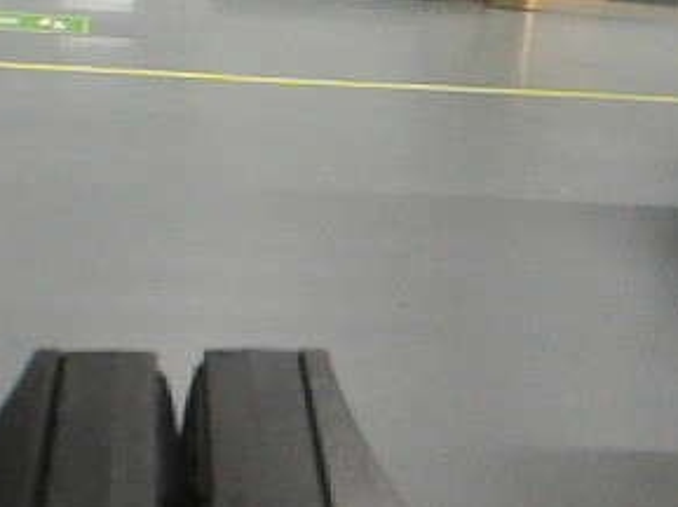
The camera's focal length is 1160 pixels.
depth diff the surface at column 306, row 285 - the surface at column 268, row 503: 2.28 meters
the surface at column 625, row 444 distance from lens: 2.01 meters
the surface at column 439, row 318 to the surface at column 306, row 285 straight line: 0.27 meters
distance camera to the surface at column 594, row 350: 2.29 meters
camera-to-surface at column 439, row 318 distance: 2.33 meters
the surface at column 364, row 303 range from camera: 2.34 meters
